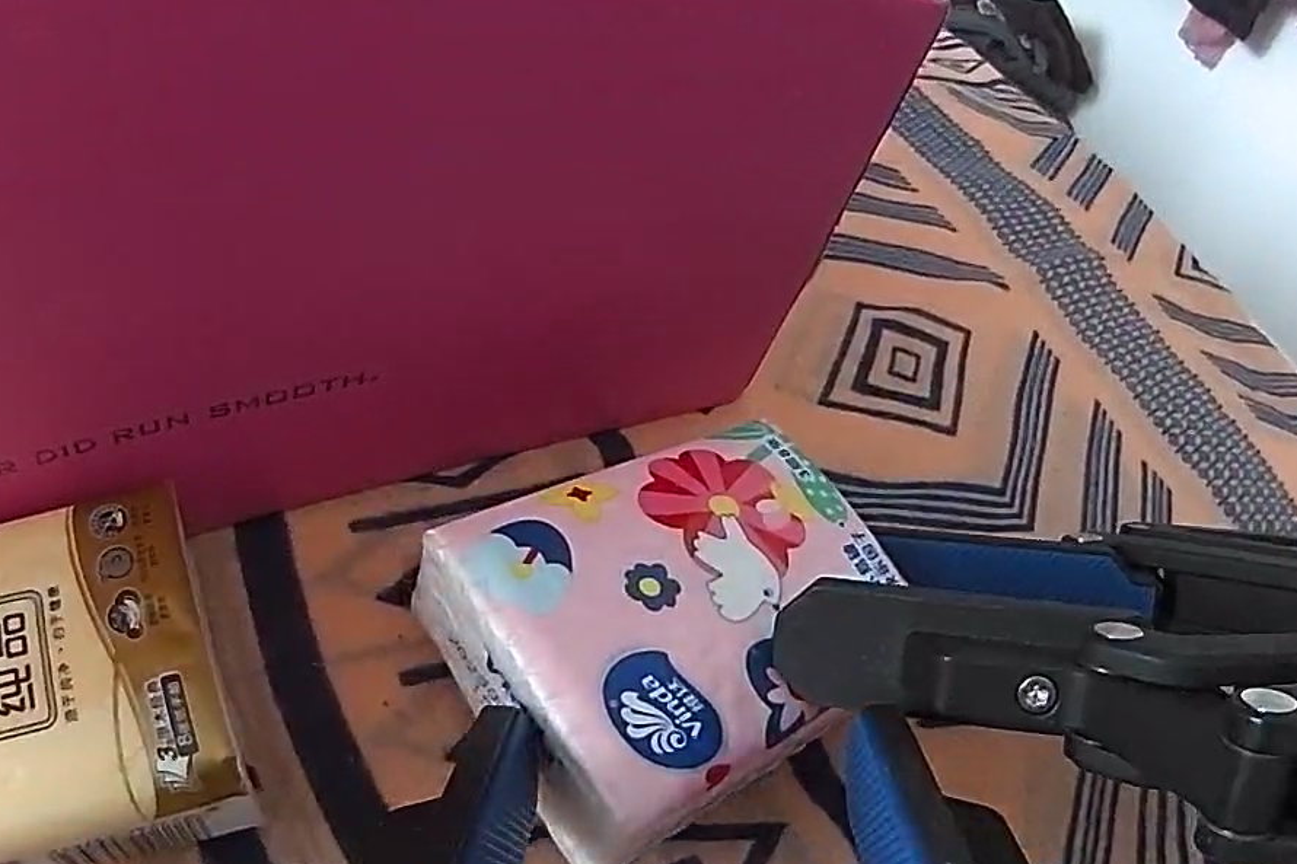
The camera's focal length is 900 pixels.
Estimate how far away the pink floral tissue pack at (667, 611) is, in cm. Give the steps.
Real span: about 5.3 cm
Endpoints: (585, 477), (766, 773)
Span in pixels = sqrt((766 - 585)^2 + (773 - 477)^2) = 347 px
Depth = focal length * real span / span in pixels = 900 * 5.3 / 347 = 13.7 cm
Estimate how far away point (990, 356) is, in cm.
26.4
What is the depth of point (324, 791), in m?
0.129
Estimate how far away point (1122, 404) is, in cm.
27.7
